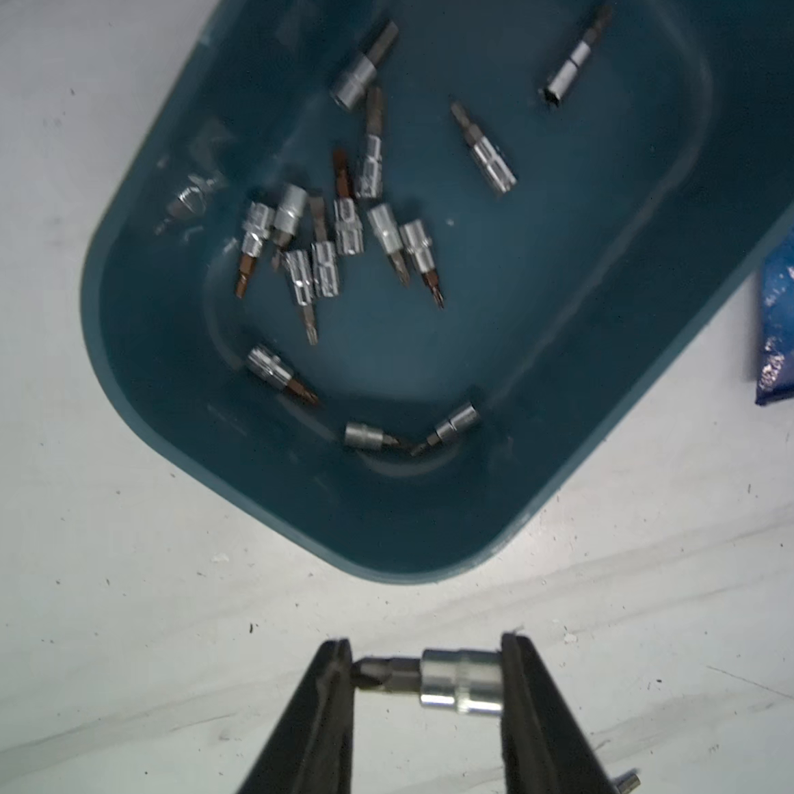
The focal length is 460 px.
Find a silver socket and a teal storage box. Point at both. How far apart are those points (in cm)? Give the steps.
Silver socket: pixel (349, 238), depth ≈ 19.0 cm
Teal storage box: pixel (696, 135), depth ≈ 19.0 cm
Offset in the image plane ≈ 14.8 cm
Depth offset = 19.0 - 19.0 = 0.0 cm
Total distance = √(offset in the image plane² + depth offset²) = √(14.8² + 0.0²) = 14.8 cm
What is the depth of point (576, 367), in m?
0.190
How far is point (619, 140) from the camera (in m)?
0.193
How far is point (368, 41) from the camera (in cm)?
17.5
